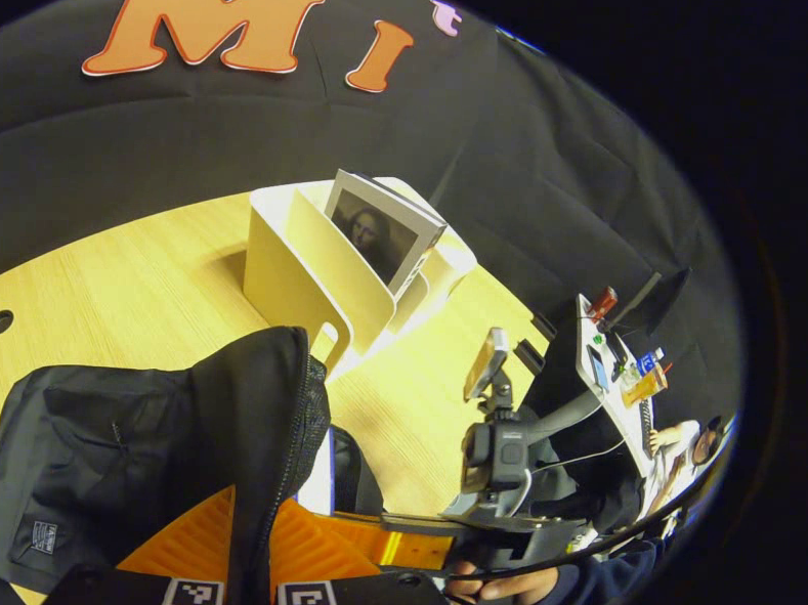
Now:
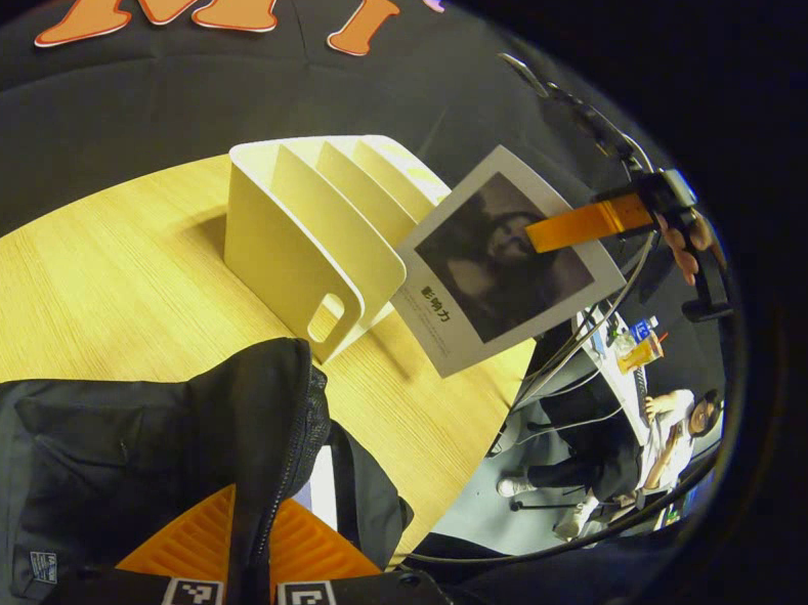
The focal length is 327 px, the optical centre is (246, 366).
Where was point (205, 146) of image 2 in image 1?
[232, 184]
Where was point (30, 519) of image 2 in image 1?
[41, 491]
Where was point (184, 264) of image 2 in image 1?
[208, 293]
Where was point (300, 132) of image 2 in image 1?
[319, 173]
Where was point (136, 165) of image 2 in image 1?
[172, 198]
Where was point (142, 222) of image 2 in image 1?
[175, 252]
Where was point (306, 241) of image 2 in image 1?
[308, 275]
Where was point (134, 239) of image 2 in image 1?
[167, 266]
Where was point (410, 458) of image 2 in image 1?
[397, 473]
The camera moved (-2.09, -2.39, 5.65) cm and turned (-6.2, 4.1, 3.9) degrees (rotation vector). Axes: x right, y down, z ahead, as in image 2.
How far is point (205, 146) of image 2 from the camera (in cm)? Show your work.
Match in image 1: (232, 184)
Lens distortion: too large to triangulate
Depth ≈ 53.1 cm
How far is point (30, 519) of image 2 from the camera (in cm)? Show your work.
Match in image 1: (41, 491)
Lens distortion: too large to triangulate
Depth ≈ 24.0 cm
